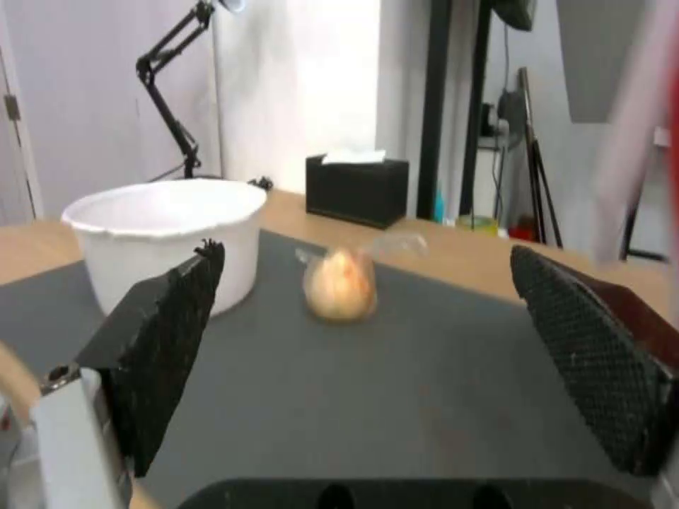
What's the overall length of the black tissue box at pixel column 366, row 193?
22.9 cm
